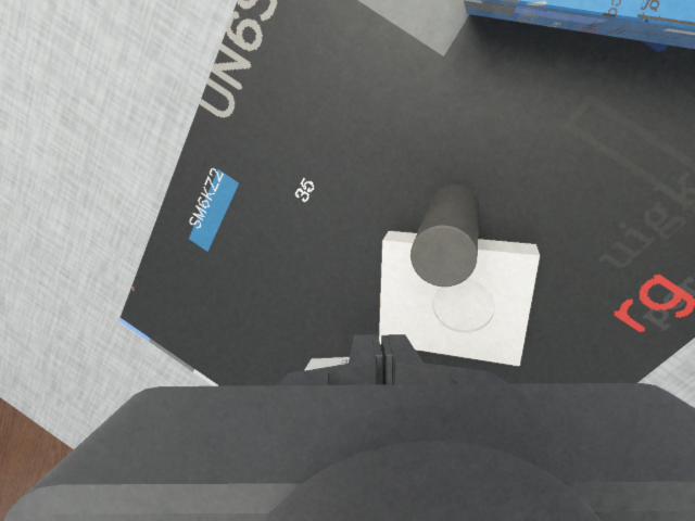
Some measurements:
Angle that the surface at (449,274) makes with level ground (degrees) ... 0
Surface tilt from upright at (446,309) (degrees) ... 90
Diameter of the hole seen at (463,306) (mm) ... 36
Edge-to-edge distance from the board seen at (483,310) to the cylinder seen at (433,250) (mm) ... 4
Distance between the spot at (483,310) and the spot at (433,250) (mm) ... 95
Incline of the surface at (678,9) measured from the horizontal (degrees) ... 0
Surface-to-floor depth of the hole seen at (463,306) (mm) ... 3
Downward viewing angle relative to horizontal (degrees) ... 63
